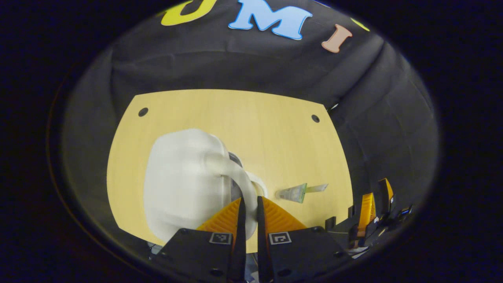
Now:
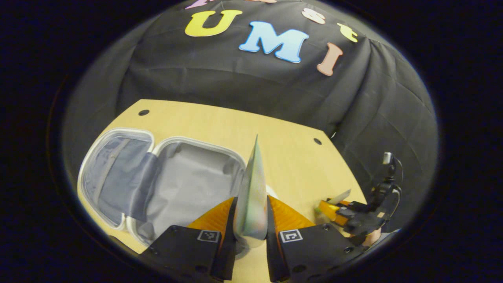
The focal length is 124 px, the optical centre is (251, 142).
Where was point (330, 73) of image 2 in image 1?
[336, 50]
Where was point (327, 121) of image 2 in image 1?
[329, 94]
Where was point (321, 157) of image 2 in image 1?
[316, 138]
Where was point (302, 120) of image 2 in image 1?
[303, 93]
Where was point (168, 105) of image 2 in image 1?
[167, 98]
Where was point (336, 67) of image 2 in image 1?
[344, 46]
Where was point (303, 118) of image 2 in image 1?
[304, 91]
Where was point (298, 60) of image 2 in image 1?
[299, 37]
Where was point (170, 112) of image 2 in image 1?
[171, 107]
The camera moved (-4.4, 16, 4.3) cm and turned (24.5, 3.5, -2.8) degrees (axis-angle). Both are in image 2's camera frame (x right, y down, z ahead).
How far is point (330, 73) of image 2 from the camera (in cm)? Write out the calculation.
In image 1: (336, 50)
Lens distortion: too large to triangulate
Estimated depth ≈ 62.7 cm
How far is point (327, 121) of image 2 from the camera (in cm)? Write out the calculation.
In image 1: (329, 94)
Lens distortion: too large to triangulate
Estimated depth ≈ 83.6 cm
